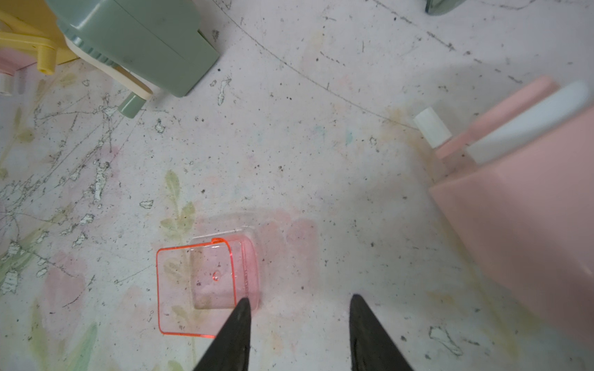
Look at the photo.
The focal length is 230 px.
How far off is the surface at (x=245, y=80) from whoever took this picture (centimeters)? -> 18.3 centimeters
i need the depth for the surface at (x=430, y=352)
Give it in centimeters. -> 13.6 centimeters
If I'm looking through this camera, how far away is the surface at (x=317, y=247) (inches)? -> 6.2 inches
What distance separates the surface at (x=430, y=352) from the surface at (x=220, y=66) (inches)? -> 9.3 inches
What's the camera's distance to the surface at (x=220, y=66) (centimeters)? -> 19.1 centimeters
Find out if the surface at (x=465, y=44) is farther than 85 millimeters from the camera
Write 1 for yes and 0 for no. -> 1
